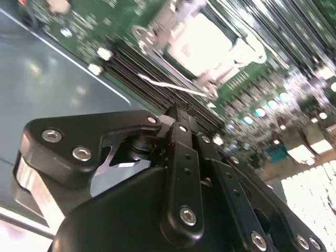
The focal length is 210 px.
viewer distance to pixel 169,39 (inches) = 7
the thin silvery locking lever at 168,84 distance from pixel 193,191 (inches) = 6
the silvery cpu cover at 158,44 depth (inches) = 7
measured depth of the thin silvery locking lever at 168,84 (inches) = 8
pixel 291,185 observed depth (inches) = 9
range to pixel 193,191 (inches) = 3
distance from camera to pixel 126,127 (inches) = 4
